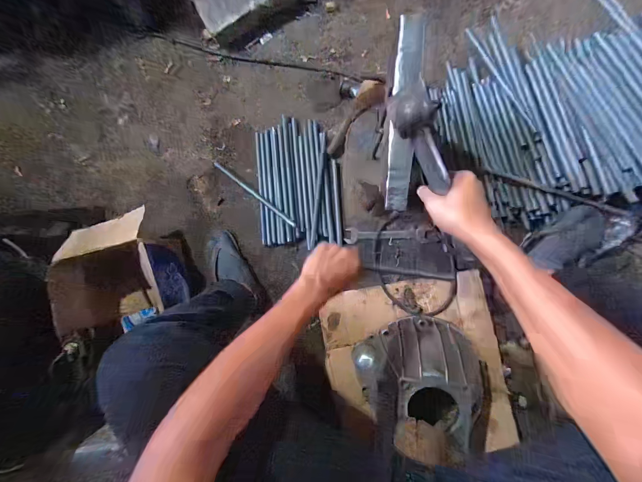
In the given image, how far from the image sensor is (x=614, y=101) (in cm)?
63.0

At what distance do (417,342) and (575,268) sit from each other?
42.0cm

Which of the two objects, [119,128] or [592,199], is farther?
[119,128]

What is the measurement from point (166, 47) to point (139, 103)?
0.643ft

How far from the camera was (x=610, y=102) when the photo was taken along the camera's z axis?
632 millimetres

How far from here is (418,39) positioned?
0.442 metres

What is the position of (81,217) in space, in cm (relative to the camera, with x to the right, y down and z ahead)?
(-68.0, -6.6, 79.9)

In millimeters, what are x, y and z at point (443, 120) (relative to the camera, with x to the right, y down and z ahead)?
(323, -317, 744)

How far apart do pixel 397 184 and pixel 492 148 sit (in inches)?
15.92

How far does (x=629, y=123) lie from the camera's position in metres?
0.616

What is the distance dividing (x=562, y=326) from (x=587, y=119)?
63.6cm

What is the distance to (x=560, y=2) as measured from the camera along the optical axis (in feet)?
2.443

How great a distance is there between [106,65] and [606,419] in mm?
1302

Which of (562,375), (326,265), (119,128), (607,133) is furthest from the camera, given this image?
(119,128)

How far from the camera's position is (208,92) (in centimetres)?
86.4

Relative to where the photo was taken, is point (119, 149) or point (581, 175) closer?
point (581, 175)

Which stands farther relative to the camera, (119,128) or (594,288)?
(119,128)

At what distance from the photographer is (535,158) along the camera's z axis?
0.684 meters

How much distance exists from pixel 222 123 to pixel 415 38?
0.613 meters

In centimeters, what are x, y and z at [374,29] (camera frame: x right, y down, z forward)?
(15.7, -62.0, 82.7)

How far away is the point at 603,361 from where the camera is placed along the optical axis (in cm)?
25.7

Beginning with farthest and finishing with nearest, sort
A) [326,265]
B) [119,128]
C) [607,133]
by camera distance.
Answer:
[119,128] > [607,133] > [326,265]

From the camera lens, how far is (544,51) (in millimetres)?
696
